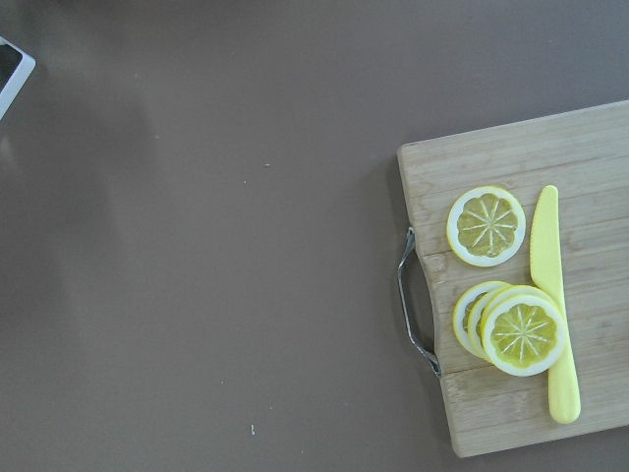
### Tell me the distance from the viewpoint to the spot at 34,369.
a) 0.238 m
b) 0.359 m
b

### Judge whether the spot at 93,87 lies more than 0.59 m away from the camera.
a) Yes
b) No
b

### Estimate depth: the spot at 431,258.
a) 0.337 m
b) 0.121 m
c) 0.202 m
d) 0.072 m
a

